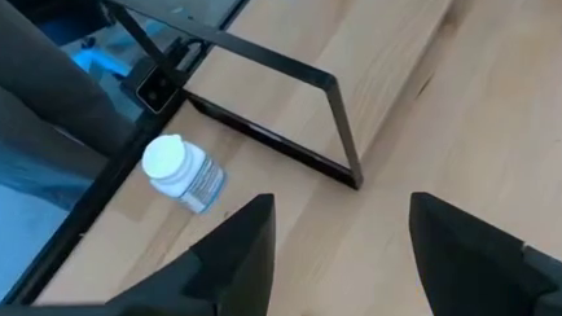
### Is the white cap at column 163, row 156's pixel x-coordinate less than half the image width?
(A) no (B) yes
B

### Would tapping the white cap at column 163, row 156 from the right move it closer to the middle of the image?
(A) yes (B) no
B

